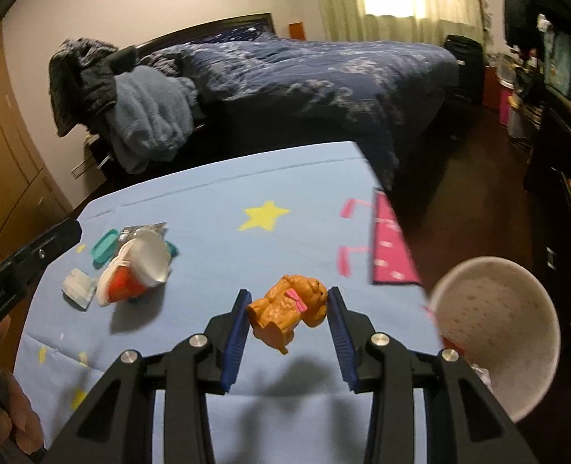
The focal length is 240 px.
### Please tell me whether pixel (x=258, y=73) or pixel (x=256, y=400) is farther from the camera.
pixel (x=258, y=73)

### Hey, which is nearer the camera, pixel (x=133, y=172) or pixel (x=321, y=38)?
pixel (x=133, y=172)

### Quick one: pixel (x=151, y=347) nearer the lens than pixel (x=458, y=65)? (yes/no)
Yes

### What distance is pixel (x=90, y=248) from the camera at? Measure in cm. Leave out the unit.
28.6

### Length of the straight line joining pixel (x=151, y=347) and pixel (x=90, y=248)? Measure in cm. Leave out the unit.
24.0

